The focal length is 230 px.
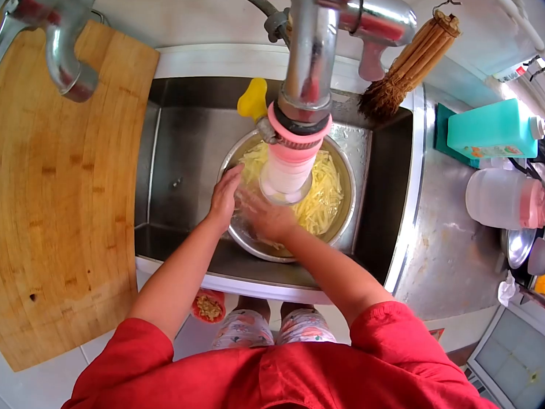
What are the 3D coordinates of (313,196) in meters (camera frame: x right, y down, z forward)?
(0.094, -0.018, 0.509)

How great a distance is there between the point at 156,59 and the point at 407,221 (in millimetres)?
571

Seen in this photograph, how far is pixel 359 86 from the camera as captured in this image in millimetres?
345

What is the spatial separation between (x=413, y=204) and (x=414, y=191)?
0.03 m

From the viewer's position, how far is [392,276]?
0.39 m

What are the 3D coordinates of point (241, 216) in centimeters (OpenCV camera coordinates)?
(-7.2, 2.8, 51.5)

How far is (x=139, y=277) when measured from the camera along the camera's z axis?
0.40 m

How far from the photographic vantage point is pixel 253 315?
2.034 feet

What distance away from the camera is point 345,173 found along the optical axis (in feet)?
1.58

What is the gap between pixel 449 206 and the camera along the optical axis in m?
0.37

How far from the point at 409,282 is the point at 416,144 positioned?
0.27m

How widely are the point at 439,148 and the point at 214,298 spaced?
1.17m

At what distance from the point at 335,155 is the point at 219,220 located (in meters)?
0.29

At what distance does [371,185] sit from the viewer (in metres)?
0.51

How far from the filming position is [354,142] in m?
0.53

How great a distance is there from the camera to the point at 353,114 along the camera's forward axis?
46.4 centimetres

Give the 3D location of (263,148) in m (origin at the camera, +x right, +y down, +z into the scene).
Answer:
(-0.020, -0.127, 0.497)

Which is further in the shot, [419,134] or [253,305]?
[253,305]

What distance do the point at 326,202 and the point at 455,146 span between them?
32.5 cm
